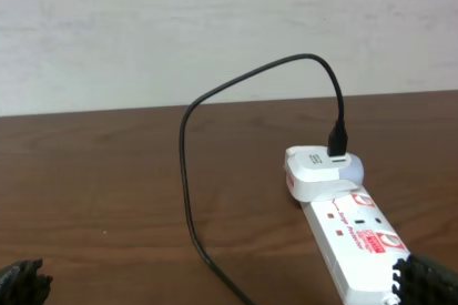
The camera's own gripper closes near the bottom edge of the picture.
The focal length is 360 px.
Does the white adapter near (362, 245) appear on the left or right relative to the tool tip? Answer: right
If we only count the gripper's forward direction, how far is the white adapter near (362, 245) from the fingertips? Measure in m. Answer: 0.158
